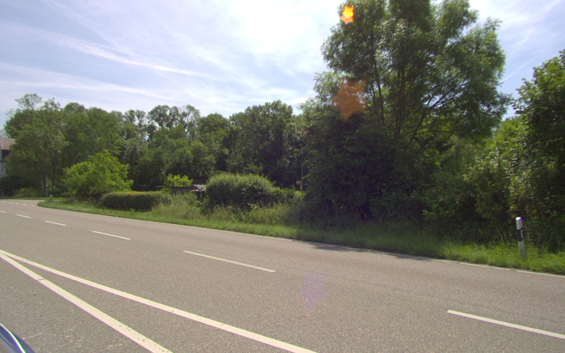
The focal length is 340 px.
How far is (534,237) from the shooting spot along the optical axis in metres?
8.27

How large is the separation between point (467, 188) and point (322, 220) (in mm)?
4963

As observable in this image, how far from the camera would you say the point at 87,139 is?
5993cm

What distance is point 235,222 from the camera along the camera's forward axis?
13796mm

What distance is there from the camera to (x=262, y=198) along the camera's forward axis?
54.0ft

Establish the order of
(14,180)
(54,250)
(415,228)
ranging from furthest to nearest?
1. (14,180)
2. (415,228)
3. (54,250)

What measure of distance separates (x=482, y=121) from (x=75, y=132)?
210 feet

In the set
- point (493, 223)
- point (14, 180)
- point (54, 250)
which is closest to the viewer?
point (54, 250)

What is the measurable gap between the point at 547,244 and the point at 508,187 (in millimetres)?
2433

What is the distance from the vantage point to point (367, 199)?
12.7m

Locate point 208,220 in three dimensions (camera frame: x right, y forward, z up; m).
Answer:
(-3.52, 16.44, -2.07)

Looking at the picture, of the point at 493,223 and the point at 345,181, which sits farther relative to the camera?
the point at 345,181

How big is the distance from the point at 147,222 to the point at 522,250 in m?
15.6

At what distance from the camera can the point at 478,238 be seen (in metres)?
9.00

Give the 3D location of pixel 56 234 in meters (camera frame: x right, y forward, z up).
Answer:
(-7.57, 11.58, -1.89)

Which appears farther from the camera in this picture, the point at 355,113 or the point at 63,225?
the point at 63,225

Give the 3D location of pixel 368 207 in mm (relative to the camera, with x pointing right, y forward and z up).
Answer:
(3377, 13201, -1192)

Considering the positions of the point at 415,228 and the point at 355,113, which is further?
the point at 355,113

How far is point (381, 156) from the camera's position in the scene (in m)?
12.1

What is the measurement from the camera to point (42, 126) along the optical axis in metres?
53.3

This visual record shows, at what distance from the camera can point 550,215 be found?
31.4 ft

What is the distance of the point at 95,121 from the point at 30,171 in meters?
22.0

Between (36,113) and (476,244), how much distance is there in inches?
2491
